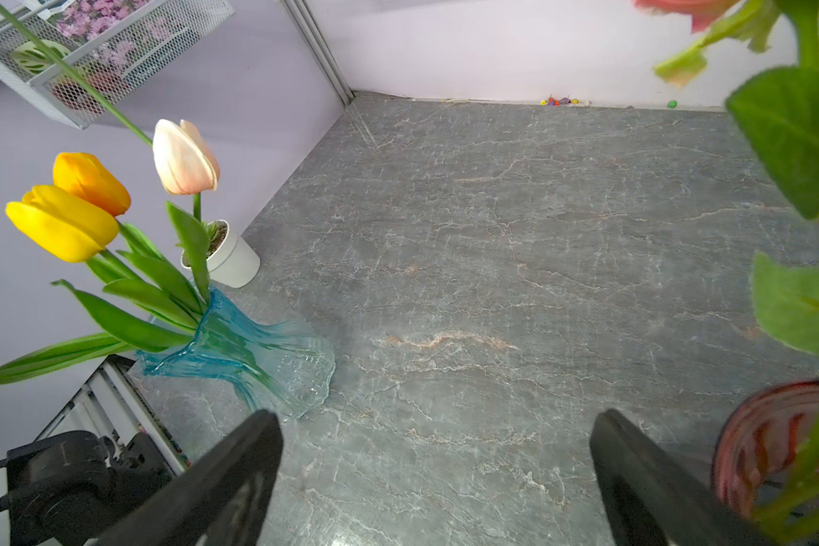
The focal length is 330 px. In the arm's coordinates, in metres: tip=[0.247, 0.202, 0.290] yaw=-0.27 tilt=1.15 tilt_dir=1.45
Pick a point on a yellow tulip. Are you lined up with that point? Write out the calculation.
Yellow tulip: pixel (82, 175)
Spot straight below the gripper: (528, 493)
Offset right in the image ≈ -0.223 m
Offset up in the image ≈ 0.141 m
Image right, in the arm's axes = (cos(yaw), sin(yaw)) = (cos(-0.27), sin(-0.27)) = (0.964, -0.267)
Image up, in the arm's axes = (-sin(yaw), cos(yaw)) = (0.267, 0.964)
Move = offset right · image right + offset up · image up = -0.223 · (0.964, -0.267) + 0.141 · (0.267, 0.964) = (-0.177, 0.195) m
Goal = tip + move = (0.247, 0.202) + (-0.177, 0.195) = (0.070, 0.397) m
Length of the move = √((-0.177)² + 0.195²) = 0.263 m
Lined up (within 0.02 m)? 0.263 ≥ 0.02, so no
